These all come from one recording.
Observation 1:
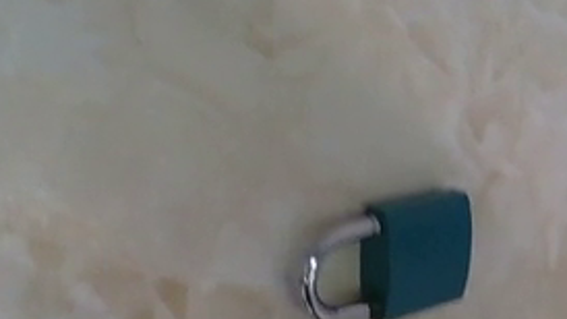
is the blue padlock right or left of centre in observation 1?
right
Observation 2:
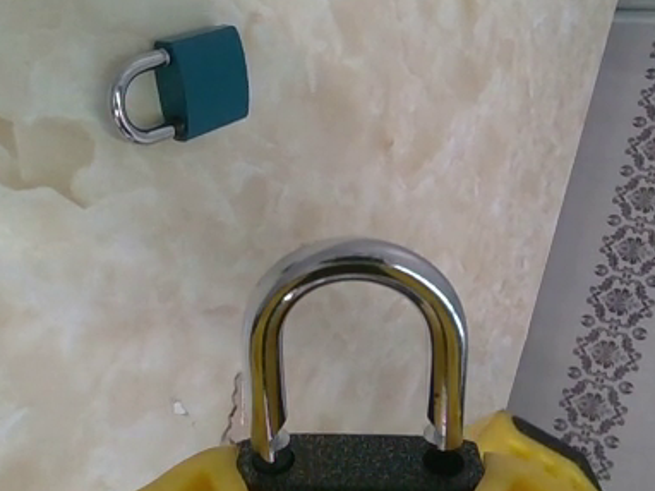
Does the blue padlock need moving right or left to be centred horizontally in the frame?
right
